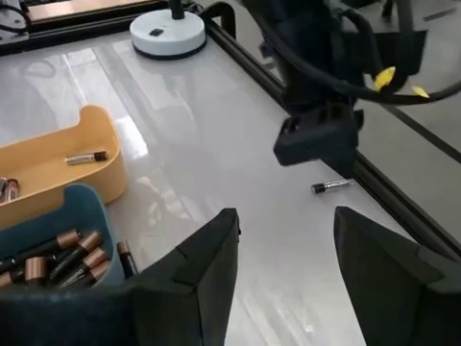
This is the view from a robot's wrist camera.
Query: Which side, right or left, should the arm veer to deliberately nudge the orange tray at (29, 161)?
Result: left
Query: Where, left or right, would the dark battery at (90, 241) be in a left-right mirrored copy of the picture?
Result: right
